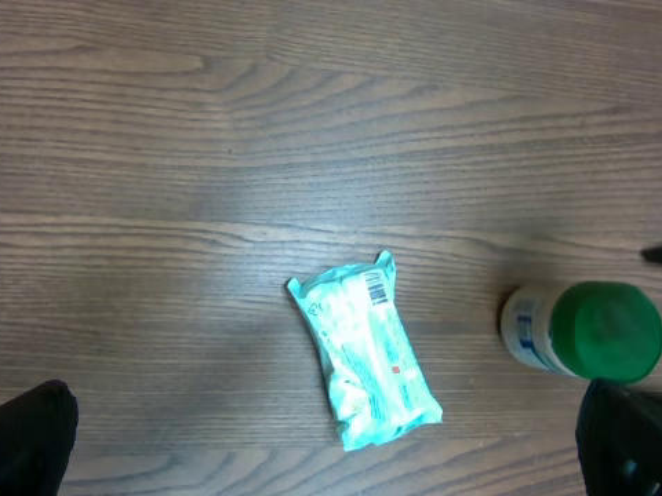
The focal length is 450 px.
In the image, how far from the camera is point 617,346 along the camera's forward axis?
278mm

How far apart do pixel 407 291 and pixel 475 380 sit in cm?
9.1

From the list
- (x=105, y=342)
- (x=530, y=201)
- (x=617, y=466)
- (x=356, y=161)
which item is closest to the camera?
(x=617, y=466)

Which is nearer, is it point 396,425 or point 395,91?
point 396,425

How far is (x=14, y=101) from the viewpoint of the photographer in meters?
0.294

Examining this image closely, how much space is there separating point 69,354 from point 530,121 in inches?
15.72

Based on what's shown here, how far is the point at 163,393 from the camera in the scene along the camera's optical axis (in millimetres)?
304

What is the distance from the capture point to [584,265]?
388 mm

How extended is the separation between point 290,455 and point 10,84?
1.064ft

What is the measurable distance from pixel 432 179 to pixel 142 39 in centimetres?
24.1

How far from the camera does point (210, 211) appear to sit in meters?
0.320

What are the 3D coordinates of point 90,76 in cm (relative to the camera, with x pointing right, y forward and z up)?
(-17.0, 30.7, 12.1)

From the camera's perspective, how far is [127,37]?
31.4 cm

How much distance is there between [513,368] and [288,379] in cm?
18.3

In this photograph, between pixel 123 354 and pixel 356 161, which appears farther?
pixel 356 161

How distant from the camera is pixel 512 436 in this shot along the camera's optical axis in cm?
36.3

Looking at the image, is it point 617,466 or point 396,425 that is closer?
point 617,466

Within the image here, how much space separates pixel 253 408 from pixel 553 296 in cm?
22.5

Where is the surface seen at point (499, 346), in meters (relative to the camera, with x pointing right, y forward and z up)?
(0.136, 0.365, -0.079)

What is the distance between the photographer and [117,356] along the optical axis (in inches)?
11.78

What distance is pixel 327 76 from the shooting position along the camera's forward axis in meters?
0.347

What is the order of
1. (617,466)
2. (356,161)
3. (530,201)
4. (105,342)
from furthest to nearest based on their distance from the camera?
(530,201)
(356,161)
(105,342)
(617,466)

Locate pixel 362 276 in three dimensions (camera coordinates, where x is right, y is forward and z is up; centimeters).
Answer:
(2.2, 32.1, -2.0)
